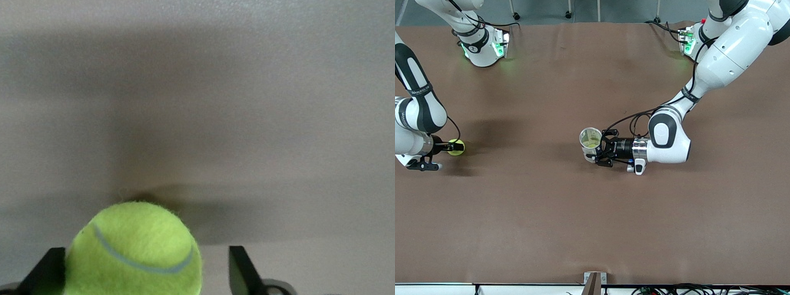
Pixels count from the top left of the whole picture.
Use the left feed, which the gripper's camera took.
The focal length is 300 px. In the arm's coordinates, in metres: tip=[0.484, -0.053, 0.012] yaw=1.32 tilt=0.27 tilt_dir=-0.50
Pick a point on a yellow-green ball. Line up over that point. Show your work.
Yellow-green ball: pixel (133, 271)
Spot straight below the gripper: (147, 253)
Error right in the picture: about -0.002 m
Error up in the picture: about 0.019 m (as if seen from straight overhead; perspective puts the point's pixel below the landing spot)
Picture right, in the arm's axes = (cos(yaw), sin(yaw)) = (cos(1.32), sin(1.32)) = (0.248, 0.969)
Picture up, in the arm's axes = (-sin(yaw), cos(yaw)) = (-0.969, 0.248)
Move = error right * picture right + error up * picture up = -0.002 * (0.248, 0.969) + 0.019 * (-0.969, 0.248) = (-0.019, 0.003) m
New position = tip + move = (0.484, -0.053) + (-0.019, 0.003) = (0.465, -0.050) m
Length of the move = sqrt((-0.019)^2 + 0.003^2) = 0.019 m
Lined up already (within 0.02 m)? 0.019 < 0.02, so yes
